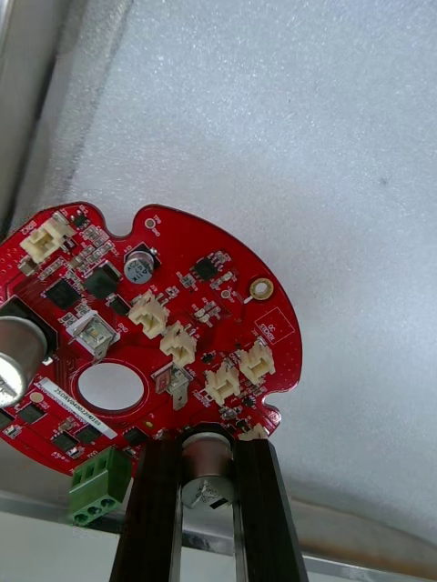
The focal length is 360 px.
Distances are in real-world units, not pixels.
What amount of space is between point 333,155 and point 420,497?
0.19 meters

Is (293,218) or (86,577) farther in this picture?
(86,577)

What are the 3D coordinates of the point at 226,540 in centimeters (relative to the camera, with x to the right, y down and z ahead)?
(0.7, 11.7, 16.0)

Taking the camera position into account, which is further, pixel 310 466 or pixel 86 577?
pixel 86 577

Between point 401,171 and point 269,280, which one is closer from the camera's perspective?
point 269,280

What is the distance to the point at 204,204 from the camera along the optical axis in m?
0.12

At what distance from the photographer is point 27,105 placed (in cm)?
10.0

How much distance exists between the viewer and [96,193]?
0.12m

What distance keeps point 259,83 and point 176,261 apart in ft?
0.20

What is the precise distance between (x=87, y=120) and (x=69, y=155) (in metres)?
0.01

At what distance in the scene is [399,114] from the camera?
116mm

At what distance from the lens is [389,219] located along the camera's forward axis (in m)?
0.13

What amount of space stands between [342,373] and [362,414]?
28mm

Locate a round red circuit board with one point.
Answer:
[154, 309]

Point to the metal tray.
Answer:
(292, 127)

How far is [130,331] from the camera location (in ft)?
0.33

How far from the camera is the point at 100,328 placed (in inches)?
3.90

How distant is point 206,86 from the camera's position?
107 mm

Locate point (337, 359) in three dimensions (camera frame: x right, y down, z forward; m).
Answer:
(0.055, 0.033, 0.154)
